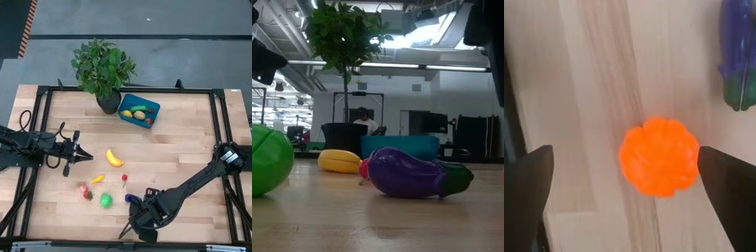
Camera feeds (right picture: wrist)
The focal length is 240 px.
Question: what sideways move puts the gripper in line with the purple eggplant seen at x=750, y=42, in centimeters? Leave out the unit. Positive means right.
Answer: 6.6

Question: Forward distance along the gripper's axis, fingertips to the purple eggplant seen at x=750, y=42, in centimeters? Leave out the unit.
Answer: 3.6

